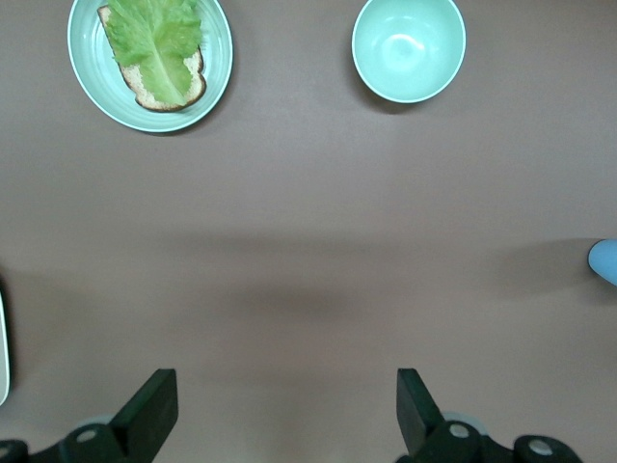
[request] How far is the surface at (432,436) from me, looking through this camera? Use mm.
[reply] approximately 105 millimeters
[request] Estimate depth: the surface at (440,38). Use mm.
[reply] approximately 465 millimeters
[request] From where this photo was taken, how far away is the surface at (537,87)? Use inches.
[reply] approximately 20.0 inches
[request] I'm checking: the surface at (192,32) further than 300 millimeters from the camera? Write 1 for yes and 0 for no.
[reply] 1
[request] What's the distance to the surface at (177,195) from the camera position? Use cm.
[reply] approximately 52.1 centimeters
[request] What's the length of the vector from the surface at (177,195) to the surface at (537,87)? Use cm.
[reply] approximately 51.8 centimeters
